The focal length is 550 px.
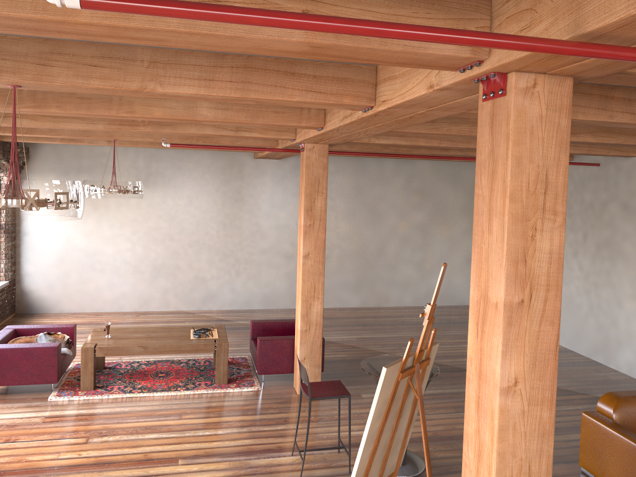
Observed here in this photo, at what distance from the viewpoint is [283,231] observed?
11.4 metres

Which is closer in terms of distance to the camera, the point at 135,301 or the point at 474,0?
the point at 474,0

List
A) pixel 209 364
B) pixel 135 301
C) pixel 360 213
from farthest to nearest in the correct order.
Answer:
pixel 360 213
pixel 135 301
pixel 209 364

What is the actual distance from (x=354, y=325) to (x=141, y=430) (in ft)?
17.2

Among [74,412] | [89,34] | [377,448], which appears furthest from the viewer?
[74,412]

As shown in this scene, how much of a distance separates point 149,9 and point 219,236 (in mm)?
9786

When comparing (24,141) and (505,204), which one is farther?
(24,141)

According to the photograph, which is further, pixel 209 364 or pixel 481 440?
pixel 209 364

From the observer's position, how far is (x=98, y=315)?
1036 centimetres

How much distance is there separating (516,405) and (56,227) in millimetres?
9882

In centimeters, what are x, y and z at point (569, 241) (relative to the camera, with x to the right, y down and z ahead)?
(419, 47, 916)

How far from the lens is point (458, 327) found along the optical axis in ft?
33.9

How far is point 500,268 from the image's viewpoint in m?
2.39

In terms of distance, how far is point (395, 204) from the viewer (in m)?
11.9

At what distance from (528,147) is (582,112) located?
207 cm

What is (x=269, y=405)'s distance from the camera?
6.42m

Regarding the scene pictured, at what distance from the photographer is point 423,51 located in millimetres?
2226

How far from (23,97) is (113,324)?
6.09 metres

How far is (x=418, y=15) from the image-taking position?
2211 millimetres

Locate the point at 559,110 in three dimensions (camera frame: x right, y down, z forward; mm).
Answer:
(1045, -444, 2376)

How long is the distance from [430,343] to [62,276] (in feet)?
29.3

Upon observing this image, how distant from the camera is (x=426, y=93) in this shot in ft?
9.64

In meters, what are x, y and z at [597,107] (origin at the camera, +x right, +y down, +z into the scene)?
(2.09, -0.79, 4.10)
